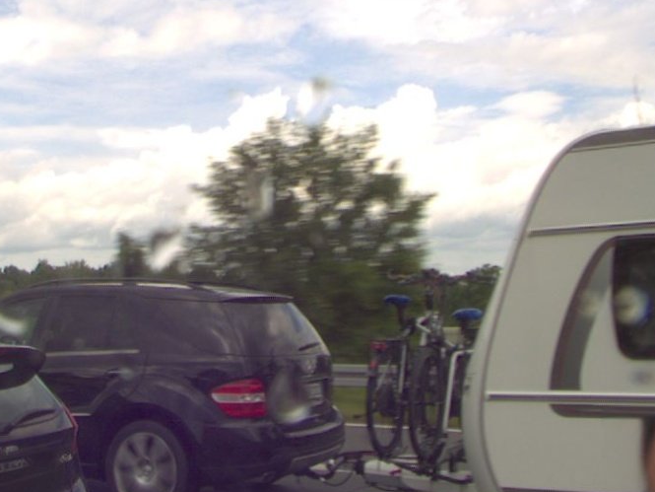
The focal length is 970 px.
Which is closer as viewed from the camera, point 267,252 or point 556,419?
point 556,419

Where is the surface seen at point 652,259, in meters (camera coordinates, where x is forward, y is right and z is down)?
(5.44, 1.67, 0.08)

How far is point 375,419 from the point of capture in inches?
258

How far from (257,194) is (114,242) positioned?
24.1 ft

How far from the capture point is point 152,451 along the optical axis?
3.15 metres

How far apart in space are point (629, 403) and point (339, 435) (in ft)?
5.97

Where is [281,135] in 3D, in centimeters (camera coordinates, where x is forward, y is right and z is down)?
(2034, -102, -220)

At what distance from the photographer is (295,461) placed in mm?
6488

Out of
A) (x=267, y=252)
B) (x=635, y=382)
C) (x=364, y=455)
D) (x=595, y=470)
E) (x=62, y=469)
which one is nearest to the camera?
(x=62, y=469)

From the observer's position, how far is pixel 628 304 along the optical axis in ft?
18.4

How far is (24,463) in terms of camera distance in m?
2.93

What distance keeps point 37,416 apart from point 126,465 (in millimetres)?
340

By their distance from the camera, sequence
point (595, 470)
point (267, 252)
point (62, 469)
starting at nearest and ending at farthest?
point (62, 469), point (595, 470), point (267, 252)

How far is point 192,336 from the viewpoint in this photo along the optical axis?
7190 millimetres

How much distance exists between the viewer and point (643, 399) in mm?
5506

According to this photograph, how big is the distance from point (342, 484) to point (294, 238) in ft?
42.2

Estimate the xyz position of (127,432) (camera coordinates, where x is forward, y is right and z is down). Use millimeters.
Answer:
(3265, -695, 619)

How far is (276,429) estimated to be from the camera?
6.66 meters

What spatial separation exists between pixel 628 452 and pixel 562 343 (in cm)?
103

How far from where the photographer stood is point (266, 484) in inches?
257

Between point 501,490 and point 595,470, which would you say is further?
point 501,490

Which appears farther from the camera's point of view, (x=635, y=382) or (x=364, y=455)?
(x=364, y=455)

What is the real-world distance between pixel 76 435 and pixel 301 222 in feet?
50.7
